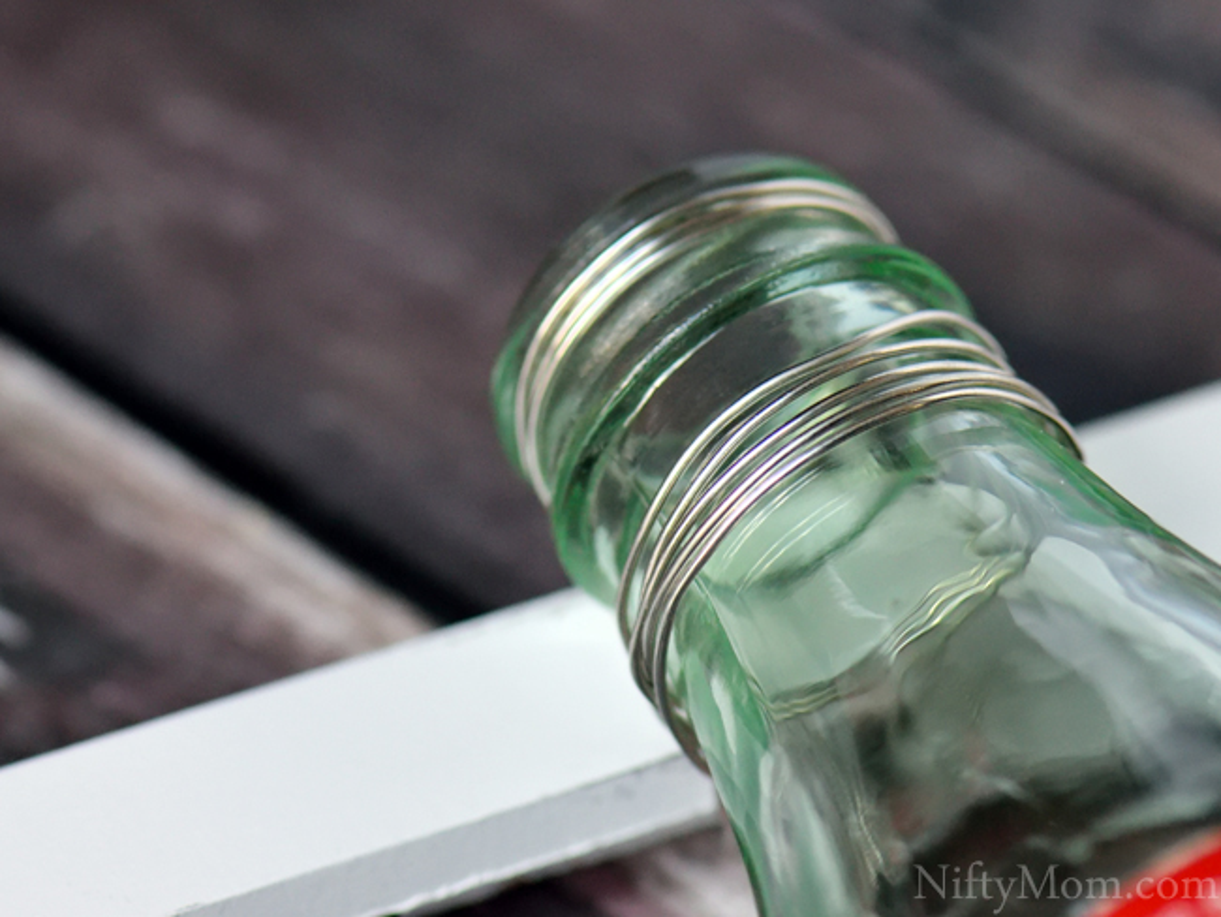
> Does the surface at (395, 448) lie farther from the camera than the bottle lip? True or false?
True
> What's the range from the camera to the coiled wire at (789, 450)? Roughly is fine. Answer in a sentence.
Seen from the camera, the coiled wire at (789, 450) lies at a depth of 11 centimetres.
> Give the 3D distance separating the coiled wire at (789, 450) and the bottle lip at (633, 256). Roughly is fine. Answer in a sentence.
The actual distance between the coiled wire at (789, 450) and the bottle lip at (633, 256) is close to 2 centimetres.
> Of the surface at (600, 752) and the surface at (831, 382), which is a longer way from the camera? Answer in a sentence.
Of the surface at (600, 752) and the surface at (831, 382), the camera is farther from the surface at (600, 752).
> How far away does the surface at (859, 707) sit from the point where this was shot? Roughly is fine. Answer in a sentence.
Relative to the camera, the surface at (859, 707) sits at a depth of 11 centimetres.
